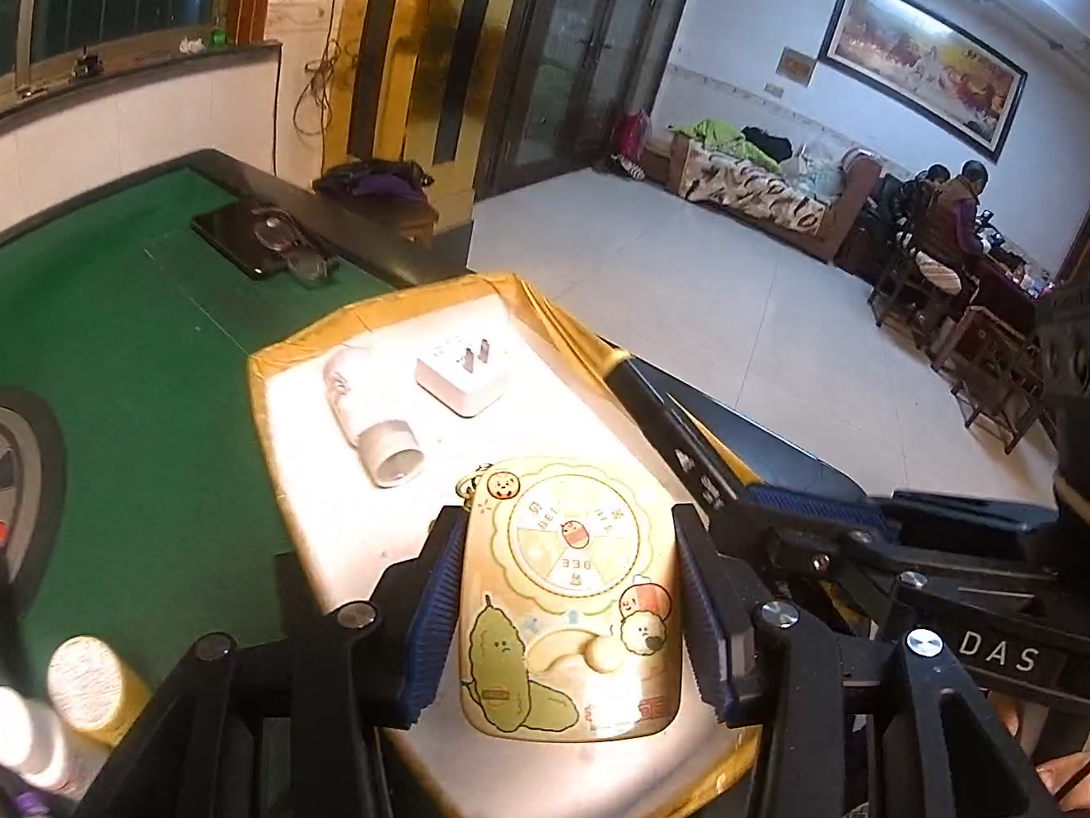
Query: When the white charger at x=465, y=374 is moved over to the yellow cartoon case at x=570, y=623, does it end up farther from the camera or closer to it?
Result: Closer.
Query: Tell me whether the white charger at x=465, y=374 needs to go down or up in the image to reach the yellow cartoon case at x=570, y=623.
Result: Down.
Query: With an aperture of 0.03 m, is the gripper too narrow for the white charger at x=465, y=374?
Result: Yes.
